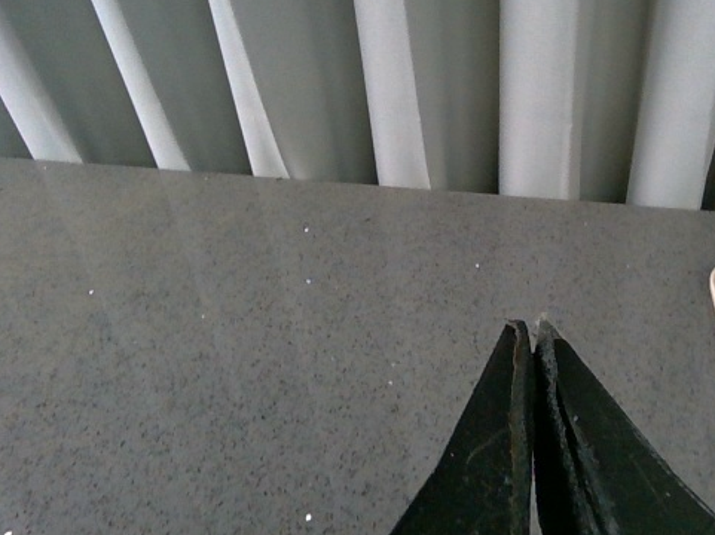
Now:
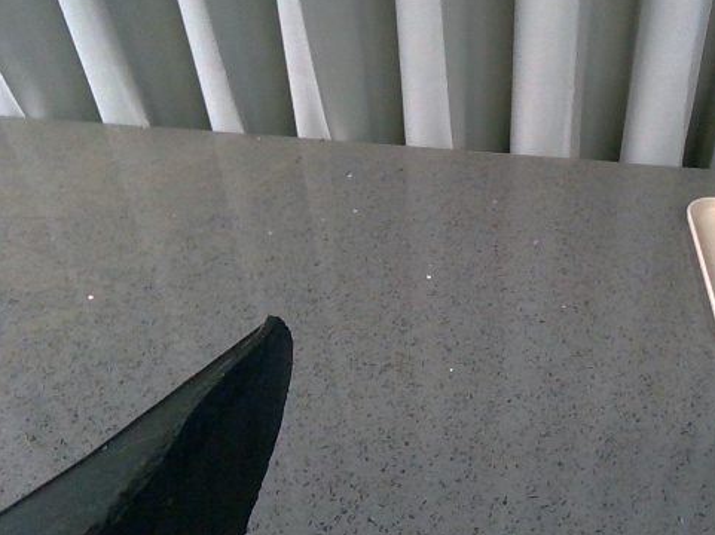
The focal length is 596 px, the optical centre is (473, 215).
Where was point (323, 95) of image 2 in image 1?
[275, 132]
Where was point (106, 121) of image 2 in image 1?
[35, 156]
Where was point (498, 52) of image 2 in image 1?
[481, 78]
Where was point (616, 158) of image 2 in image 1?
[623, 200]
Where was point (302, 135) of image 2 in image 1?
[257, 174]
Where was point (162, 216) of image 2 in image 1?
[77, 292]
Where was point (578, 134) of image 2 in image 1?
[578, 173]
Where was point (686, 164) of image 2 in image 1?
[705, 207]
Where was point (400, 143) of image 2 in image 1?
[371, 182]
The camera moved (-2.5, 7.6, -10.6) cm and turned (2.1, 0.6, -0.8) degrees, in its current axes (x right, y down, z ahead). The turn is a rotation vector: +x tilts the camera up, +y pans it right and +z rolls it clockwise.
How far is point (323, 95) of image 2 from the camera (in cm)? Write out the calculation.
In image 1: (275, 132)
Lens distortion: small
Corrected for the turn = (275, 132) rotated by (-2.1, -0.6, 0.8) degrees = (270, 151)
Disparity in y = 151 − 95 = 56 px
Pixels from centre = 151 − 215 = -64 px
Depth = (focal length × move down − pixels from centre × move ahead) ÷ disparity = (596 × 7.6 − (-64) × (-10.6)) ÷ 56 = (4529.6 − 678.4) ÷ 56 = 3851.2 ÷ 56 = 68.8 cm
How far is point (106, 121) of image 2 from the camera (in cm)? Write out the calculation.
In image 1: (35, 156)
Lens distortion: small
Corrected for the turn = (35, 156) rotated by (-2.1, -0.6, 0.8) degrees = (27, 171)
Disparity in x = 27 − 106 = -79 px
Pixels from centre = 27 − 473 = -446 px
Depth = (focal length × move right − pixels from centre × move ahead) ÷ disparity = (596 × (-2.5) − (-446) × (-10.6)) ÷ (-79) = (-1490 − 4727.6) ÷ (-79) = -6217.6 ÷ (-79) = 78.7 cm
